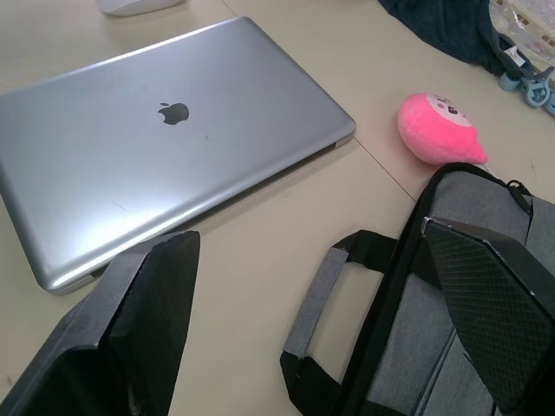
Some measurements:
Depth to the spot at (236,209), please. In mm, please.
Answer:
329 mm.
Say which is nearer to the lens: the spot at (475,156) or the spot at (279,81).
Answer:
The spot at (475,156).
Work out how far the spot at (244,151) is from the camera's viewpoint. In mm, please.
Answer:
341 mm.
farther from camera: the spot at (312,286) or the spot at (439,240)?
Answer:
The spot at (312,286).
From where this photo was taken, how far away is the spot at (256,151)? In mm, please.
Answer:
342 mm.
